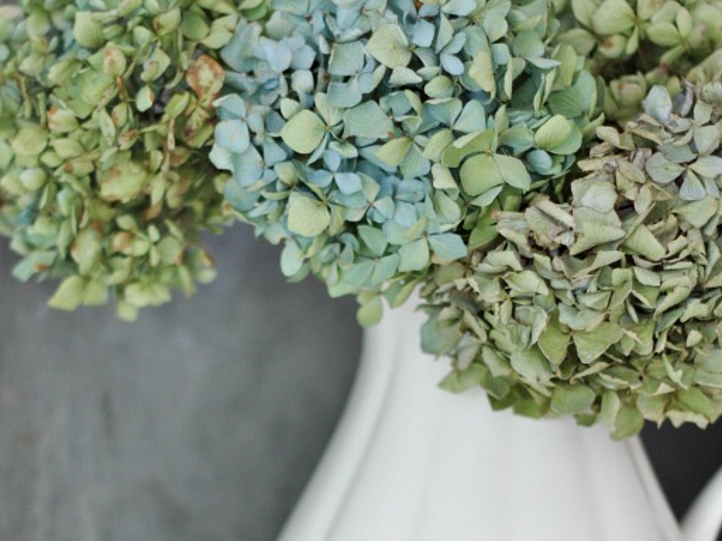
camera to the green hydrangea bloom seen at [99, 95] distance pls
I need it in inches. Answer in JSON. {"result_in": 23.0}
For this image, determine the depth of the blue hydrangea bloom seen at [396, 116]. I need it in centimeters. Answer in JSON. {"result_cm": 55.6}
